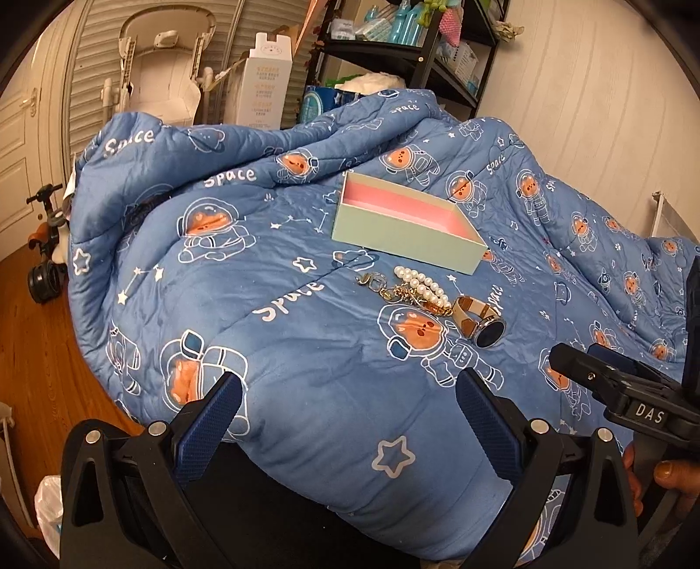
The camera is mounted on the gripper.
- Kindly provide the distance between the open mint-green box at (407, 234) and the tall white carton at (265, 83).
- approx 52.4 cm
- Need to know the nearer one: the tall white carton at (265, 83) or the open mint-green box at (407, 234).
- Going with the open mint-green box.
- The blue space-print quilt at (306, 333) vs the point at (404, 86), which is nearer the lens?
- Closer: the blue space-print quilt at (306, 333)
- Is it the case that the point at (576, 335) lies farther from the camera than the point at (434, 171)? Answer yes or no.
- no
